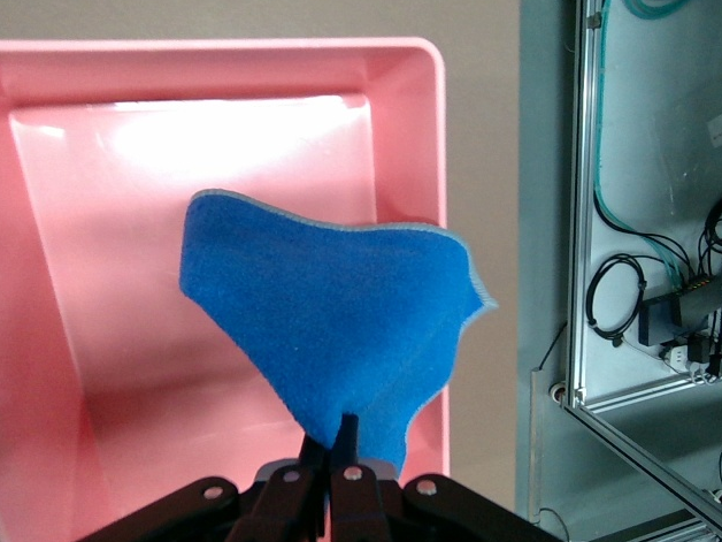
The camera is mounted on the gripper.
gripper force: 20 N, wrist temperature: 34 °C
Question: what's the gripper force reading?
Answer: it's 20 N

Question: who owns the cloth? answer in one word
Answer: unknown

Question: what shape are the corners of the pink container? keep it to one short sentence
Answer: the visible outer corner at the top right is rounded.

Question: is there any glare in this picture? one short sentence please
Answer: yes, there's a bright glare on the inside of the pink bin.

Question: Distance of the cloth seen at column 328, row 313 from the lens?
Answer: 6.8 inches.

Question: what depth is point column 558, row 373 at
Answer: 54.0 inches.

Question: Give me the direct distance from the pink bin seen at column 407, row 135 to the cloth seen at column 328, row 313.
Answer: 5.3 inches.

